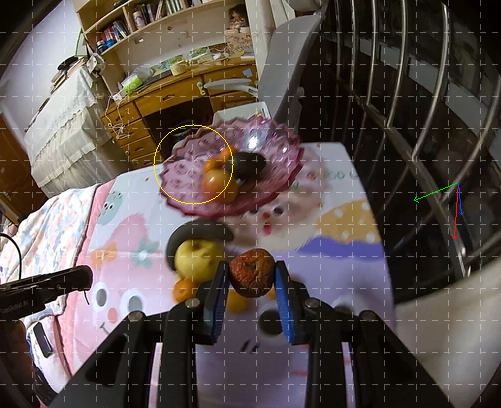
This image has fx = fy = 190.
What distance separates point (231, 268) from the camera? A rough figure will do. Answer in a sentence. Point (231, 268) sits about 0.11 m away.
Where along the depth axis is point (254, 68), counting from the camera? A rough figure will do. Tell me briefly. 0.83 m from the camera.
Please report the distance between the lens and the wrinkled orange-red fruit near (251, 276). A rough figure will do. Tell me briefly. Around 0.11 m.
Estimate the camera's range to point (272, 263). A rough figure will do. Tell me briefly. Roughly 0.12 m from the viewpoint.
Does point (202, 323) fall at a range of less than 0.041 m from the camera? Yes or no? no
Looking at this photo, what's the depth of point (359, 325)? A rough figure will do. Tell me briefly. Depth: 0.06 m.
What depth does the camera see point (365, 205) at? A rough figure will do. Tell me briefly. Approximately 0.31 m.
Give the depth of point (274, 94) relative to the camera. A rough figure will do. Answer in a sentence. I'd estimate 0.50 m.
